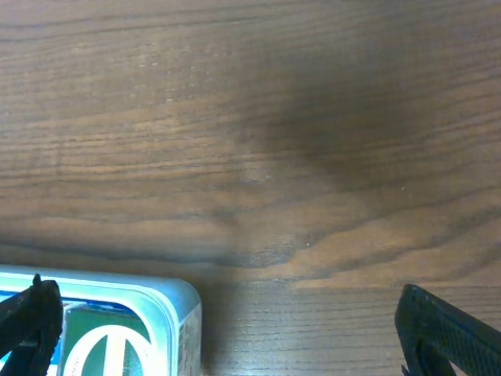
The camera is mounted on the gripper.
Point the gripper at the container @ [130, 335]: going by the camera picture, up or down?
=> down
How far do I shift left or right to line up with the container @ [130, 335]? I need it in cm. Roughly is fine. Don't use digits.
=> five centimetres left
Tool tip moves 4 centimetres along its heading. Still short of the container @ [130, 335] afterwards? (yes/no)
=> yes
